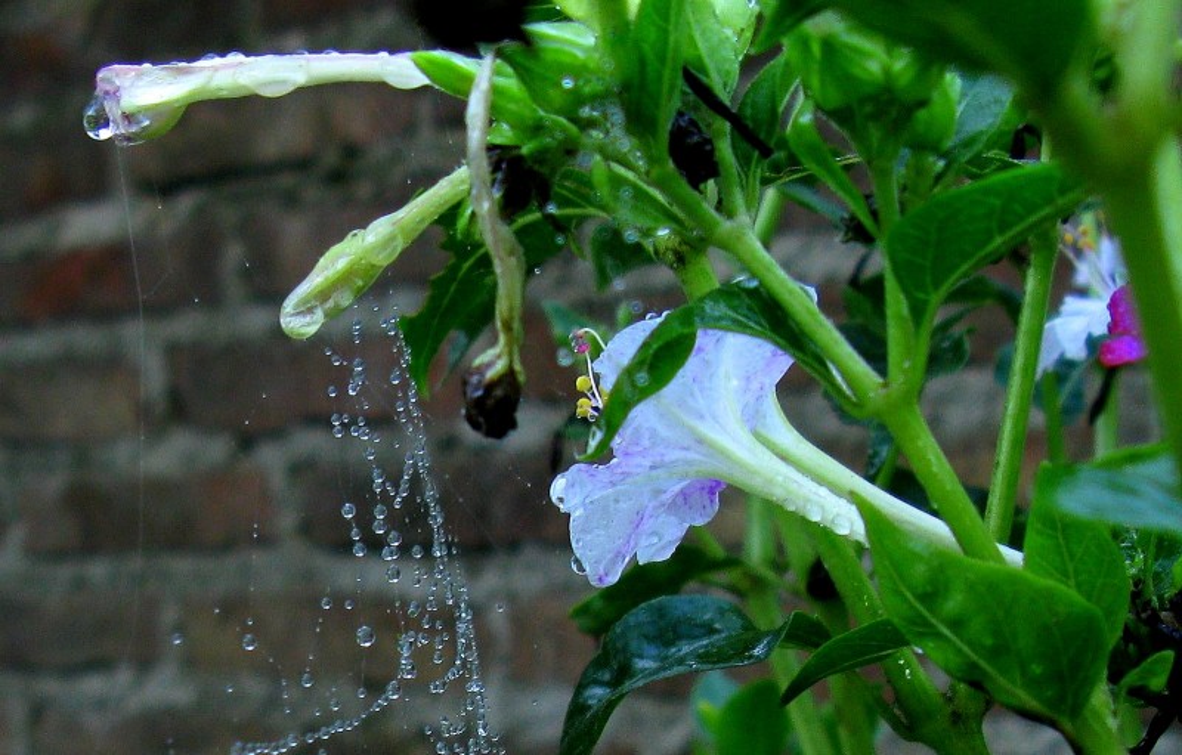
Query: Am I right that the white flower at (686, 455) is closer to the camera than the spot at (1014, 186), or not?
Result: Nope
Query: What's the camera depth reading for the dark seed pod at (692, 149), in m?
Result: Roughly 0.184 m
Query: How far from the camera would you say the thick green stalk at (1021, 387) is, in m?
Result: Roughly 0.213 m
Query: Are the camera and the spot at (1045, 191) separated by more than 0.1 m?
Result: Yep
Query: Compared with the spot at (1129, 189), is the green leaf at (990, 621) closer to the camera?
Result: Nope
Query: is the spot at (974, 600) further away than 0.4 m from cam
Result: Nope
